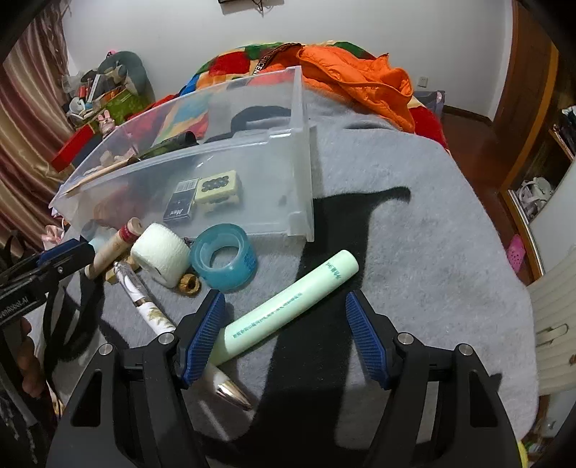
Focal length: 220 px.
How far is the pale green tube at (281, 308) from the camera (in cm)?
11.0
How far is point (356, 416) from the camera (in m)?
0.079
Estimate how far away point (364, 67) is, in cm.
35.7
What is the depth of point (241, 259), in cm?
12.4
